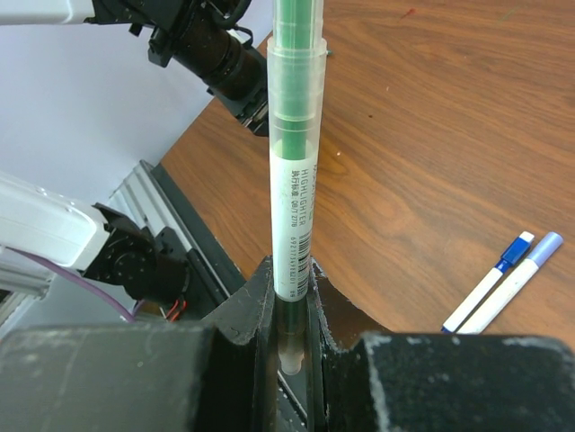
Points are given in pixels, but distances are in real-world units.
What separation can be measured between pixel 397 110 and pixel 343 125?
7.0 centimetres

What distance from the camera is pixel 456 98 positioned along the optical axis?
0.39 metres

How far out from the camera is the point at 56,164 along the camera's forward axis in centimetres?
58.6

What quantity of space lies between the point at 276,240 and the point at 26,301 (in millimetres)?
794

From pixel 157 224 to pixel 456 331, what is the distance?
1.505 ft

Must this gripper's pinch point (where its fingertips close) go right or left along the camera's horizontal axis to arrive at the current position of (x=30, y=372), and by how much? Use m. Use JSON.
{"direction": "left", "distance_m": 0.023}

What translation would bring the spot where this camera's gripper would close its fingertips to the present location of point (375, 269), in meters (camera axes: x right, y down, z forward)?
(0.084, 0.031, 0.213)

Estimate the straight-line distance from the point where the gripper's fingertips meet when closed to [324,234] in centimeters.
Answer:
26.2

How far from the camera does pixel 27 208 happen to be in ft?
1.02

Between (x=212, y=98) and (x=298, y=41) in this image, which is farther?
(x=212, y=98)

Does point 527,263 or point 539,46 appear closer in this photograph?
point 527,263

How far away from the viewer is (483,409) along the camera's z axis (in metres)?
0.03

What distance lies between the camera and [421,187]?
1.214 ft

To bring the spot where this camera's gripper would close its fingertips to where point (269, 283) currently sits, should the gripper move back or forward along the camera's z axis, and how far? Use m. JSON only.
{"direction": "back", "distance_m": 0.042}

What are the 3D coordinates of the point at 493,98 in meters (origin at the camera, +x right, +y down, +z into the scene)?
(0.209, -0.129, 0.368)

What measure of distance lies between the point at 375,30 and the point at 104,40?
40.1 cm

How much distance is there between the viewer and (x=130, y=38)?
1.778 feet

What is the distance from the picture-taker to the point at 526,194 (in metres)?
0.32

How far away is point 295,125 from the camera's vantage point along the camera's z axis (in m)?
0.07

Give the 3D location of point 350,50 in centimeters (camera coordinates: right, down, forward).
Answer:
(8.0, -24.4, 50.3)

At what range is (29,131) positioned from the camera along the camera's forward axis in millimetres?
537

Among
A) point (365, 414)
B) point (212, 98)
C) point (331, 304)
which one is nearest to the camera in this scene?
point (365, 414)

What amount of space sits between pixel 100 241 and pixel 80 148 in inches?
12.74

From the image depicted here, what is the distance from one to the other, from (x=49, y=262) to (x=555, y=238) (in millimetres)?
478

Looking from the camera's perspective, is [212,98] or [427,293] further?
[212,98]

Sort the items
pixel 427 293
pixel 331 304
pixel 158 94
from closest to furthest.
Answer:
1. pixel 331 304
2. pixel 427 293
3. pixel 158 94

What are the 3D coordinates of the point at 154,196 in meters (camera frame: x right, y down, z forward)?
(-0.241, -0.043, 0.605)
